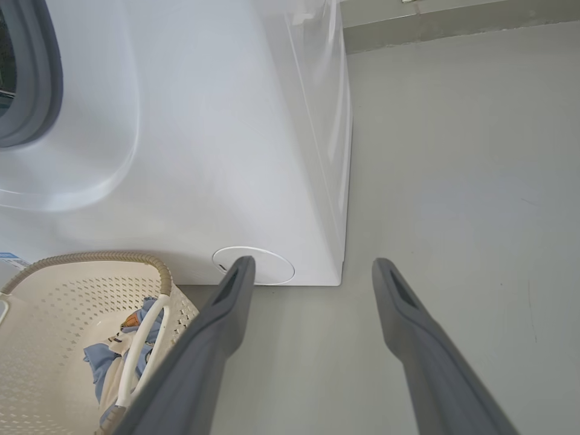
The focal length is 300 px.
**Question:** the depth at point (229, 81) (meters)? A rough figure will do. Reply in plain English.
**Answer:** Roughly 0.18 meters from the viewpoint.

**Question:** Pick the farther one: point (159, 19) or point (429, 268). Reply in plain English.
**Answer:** Point (429, 268) sits farther back.

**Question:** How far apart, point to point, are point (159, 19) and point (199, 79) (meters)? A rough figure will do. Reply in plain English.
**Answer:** 0.04 meters or so.

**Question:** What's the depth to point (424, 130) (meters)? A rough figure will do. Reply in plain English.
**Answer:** 0.56 meters, roughly.

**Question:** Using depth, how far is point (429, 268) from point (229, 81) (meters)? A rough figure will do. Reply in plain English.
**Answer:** Best guess: 0.35 meters.

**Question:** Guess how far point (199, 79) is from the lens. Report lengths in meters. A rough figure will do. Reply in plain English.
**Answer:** Its depth is about 0.19 meters.

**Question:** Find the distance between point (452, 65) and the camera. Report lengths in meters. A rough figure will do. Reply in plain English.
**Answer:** 0.66 meters or so.

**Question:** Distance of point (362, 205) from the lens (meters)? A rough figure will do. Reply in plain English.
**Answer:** 0.49 meters from the camera.

